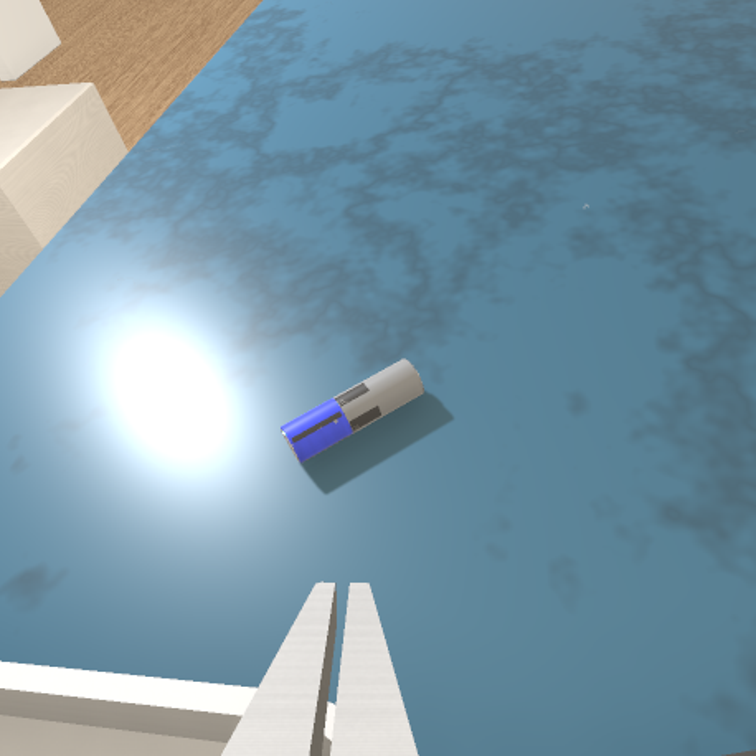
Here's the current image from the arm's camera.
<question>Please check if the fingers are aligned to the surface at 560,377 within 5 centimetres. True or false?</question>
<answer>false</answer>
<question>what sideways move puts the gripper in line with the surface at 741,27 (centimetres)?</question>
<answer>Close to 21.3 centimetres right.</answer>
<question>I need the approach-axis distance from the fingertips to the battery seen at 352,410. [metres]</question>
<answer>Approximately 0.098 metres.</answer>
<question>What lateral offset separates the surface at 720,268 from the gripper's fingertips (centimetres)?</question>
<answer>Roughly 13.7 centimetres right for the surface at 720,268.</answer>
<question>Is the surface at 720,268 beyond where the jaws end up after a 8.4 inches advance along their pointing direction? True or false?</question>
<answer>false</answer>
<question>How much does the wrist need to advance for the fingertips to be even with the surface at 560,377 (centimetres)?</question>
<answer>Still 11.2 centimetres.</answer>
